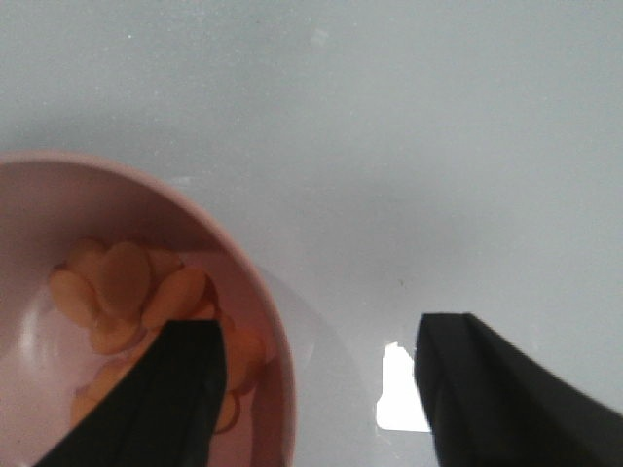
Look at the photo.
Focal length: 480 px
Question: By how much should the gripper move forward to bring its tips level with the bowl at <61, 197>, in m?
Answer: ~0.042m

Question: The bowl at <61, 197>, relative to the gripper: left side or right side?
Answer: left

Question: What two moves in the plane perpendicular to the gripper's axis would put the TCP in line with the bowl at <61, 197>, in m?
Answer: 0.078m left; 0.026m up

